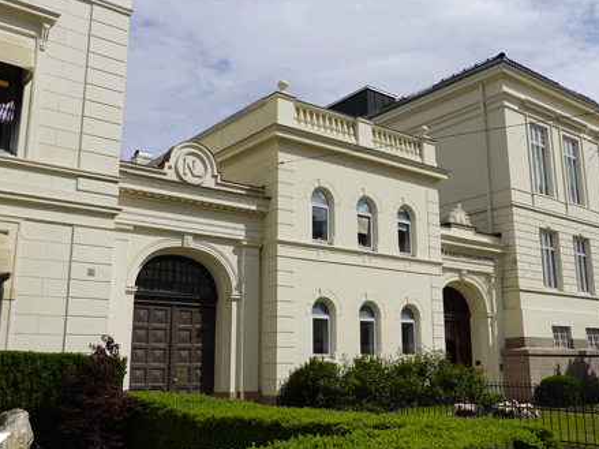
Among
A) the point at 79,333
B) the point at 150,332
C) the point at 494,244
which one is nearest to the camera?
the point at 79,333

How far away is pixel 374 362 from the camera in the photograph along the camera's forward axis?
728 inches

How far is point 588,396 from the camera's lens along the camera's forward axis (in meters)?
25.1

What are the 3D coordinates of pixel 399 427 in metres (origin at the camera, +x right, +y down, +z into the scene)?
(1.38, 2.81, 8.56)

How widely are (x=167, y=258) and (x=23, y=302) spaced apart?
4.79 m

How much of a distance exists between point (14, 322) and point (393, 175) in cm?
1325

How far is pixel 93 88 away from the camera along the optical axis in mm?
15235

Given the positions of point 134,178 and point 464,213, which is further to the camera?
point 464,213

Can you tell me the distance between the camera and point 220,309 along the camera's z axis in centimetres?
1813

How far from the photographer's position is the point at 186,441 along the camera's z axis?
1109 cm

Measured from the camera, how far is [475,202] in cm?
2698

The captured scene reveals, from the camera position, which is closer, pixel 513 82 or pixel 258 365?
pixel 258 365

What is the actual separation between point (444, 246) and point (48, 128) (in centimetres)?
1477

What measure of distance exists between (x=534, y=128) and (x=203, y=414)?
21.9m

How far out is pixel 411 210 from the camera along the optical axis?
72.9 ft

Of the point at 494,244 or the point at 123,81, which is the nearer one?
the point at 123,81

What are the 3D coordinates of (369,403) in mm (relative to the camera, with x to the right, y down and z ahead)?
(1933, 4946, 17169)

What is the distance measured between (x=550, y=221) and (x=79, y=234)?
66.9 ft

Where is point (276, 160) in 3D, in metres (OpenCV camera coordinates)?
(-0.70, -1.95, 18.87)

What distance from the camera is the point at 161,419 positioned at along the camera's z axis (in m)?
11.8

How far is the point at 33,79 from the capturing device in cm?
1441

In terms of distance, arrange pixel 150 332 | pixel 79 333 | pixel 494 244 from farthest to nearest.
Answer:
pixel 494 244 → pixel 150 332 → pixel 79 333

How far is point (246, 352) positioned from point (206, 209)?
4256mm
